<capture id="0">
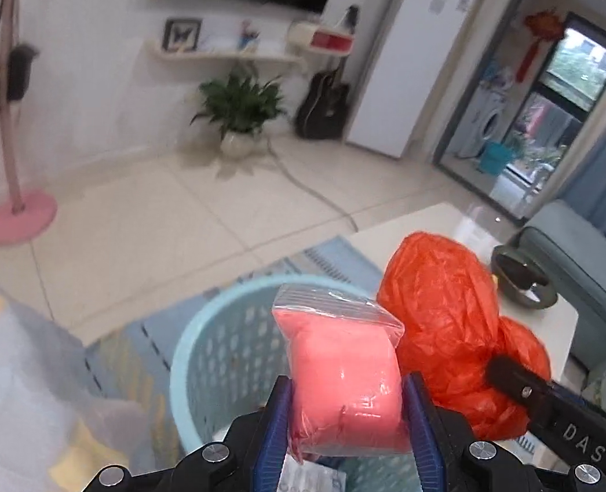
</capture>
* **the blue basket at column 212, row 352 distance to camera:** 1.1 feet
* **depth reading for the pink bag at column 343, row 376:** 0.4 feet
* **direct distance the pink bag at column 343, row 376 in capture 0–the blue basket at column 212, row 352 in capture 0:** 0.8 feet
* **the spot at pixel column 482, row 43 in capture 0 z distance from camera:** 6.9 feet
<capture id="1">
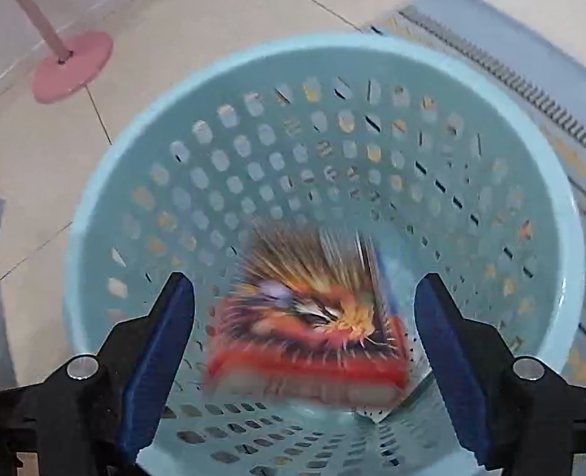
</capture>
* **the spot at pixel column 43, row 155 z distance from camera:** 3.9 feet
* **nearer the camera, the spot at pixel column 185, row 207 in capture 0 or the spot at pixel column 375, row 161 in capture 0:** The spot at pixel column 185, row 207 in capture 0
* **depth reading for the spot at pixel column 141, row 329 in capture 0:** 1.8 feet
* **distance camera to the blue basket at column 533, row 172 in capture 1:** 0.6 feet
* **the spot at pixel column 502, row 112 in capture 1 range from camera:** 0.6 feet
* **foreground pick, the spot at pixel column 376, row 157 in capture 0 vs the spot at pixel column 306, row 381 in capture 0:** The spot at pixel column 306, row 381 in capture 0
